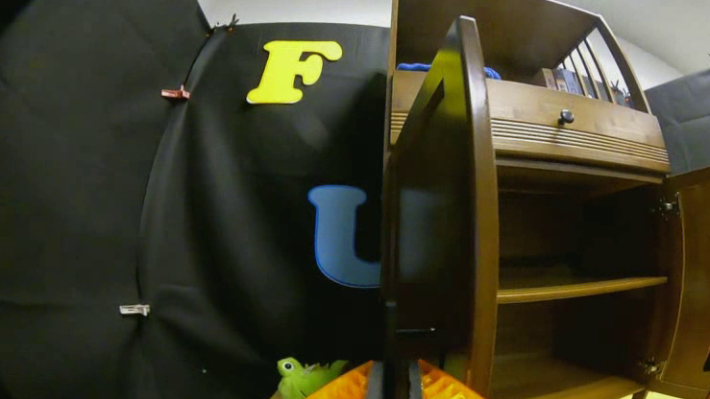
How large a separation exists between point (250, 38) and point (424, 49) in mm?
625

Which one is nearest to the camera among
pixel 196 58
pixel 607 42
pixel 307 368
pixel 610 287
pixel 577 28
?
pixel 610 287

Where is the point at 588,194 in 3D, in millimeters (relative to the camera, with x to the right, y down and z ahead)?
(523, -23, 549)

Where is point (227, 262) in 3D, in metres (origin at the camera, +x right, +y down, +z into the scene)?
(-0.345, 0.183, 0.755)

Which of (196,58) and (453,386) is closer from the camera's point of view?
(453,386)

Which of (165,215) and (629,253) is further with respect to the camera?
(165,215)

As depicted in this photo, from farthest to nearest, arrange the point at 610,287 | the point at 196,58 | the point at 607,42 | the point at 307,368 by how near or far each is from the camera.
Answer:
the point at 196,58
the point at 607,42
the point at 307,368
the point at 610,287

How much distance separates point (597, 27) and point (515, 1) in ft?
0.82

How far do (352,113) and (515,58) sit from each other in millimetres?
557

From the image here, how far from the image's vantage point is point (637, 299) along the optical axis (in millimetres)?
406

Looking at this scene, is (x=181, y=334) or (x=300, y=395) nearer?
(x=300, y=395)

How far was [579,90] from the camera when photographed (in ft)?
2.14

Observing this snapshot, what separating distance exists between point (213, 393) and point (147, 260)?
18.59 inches

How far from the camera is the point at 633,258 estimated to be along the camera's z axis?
0.44 metres

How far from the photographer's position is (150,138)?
707 mm

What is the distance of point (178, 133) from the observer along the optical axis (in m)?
0.80

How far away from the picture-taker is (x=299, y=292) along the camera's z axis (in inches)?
30.53

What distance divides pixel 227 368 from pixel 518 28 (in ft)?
4.50

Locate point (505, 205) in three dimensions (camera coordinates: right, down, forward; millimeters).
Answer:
(359, 13, 671)

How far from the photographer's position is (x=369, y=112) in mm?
890

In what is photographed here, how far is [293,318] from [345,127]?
625 mm

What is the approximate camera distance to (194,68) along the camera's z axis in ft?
2.86

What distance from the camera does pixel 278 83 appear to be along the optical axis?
88.9cm
